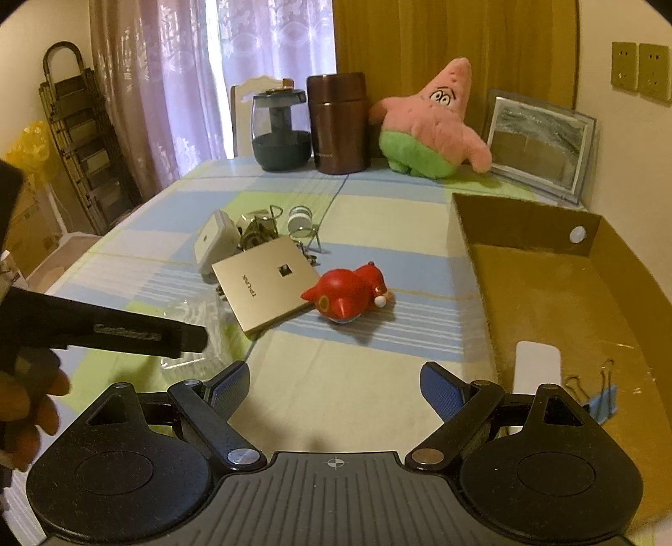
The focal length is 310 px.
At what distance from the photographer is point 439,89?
0.45m

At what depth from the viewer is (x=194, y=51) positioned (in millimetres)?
1170

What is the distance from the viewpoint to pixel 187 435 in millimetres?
73

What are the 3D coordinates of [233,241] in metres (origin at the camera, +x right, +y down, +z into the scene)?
(-0.106, -0.052, 0.319)

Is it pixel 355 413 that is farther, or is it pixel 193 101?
pixel 193 101

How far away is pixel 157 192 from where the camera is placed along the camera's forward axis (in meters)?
1.83

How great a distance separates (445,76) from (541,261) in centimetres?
37.1

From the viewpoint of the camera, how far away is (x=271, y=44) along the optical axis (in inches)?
44.46

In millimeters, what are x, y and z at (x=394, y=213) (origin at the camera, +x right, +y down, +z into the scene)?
(83, -105, 421)

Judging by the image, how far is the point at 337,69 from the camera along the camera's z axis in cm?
51.7

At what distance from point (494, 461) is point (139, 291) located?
0.38 metres

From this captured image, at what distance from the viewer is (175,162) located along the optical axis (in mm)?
1638

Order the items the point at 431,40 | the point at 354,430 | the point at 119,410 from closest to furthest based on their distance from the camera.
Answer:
the point at 119,410
the point at 354,430
the point at 431,40

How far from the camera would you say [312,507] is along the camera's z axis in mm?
44

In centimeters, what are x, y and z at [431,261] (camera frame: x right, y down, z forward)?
(10.6, -3.1, 33.0)

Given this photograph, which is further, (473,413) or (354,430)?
(354,430)

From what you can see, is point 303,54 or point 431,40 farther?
point 303,54

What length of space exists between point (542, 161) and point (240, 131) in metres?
1.28

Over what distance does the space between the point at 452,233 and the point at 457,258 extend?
0.152 ft

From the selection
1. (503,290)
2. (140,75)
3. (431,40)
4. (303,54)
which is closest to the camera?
(503,290)

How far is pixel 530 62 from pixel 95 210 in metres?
2.29

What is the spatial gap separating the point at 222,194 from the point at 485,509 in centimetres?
57.3

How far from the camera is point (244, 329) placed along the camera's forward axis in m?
0.26
